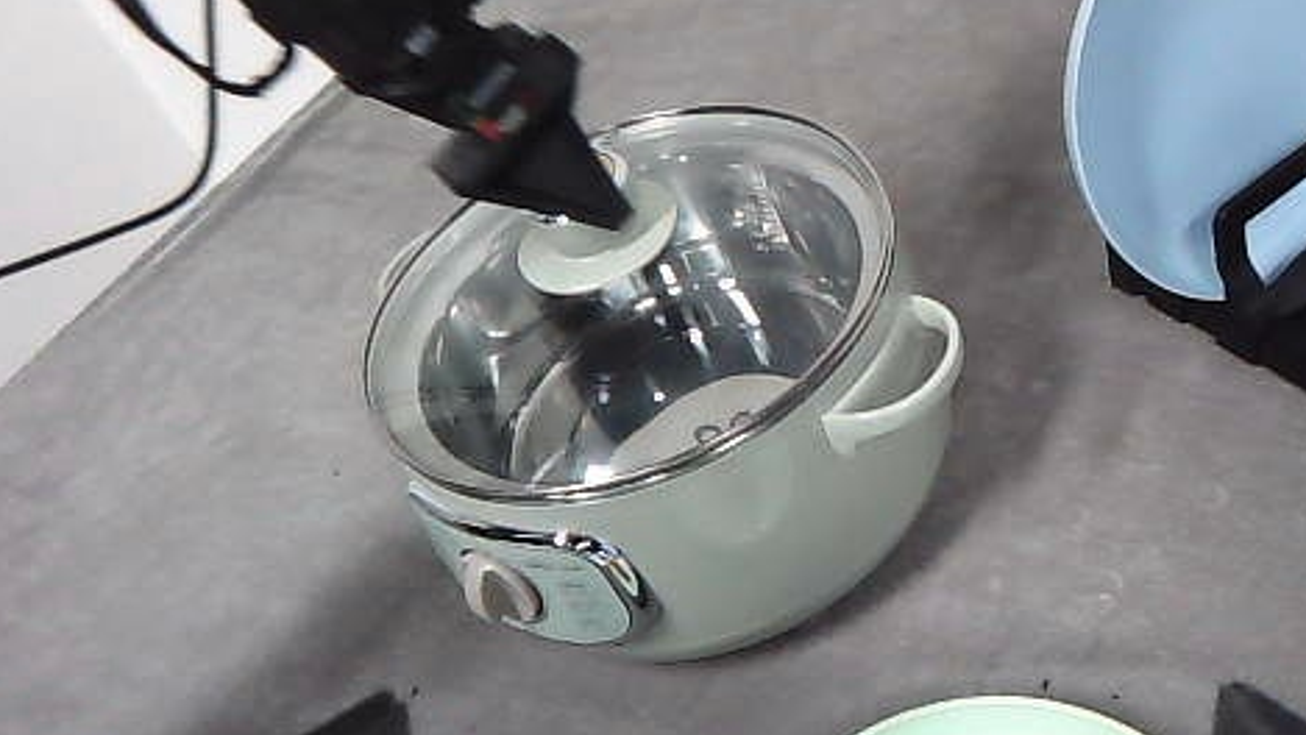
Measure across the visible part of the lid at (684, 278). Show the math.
Real size ≈ 23.5 cm
Opposite edges: (392, 437), (872, 177)
Size in the image = sqrt((872 - 392)^2 + (437 - 177)^2) = 546 px
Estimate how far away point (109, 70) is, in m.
1.497
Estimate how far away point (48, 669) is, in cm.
68.4
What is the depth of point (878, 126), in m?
0.811
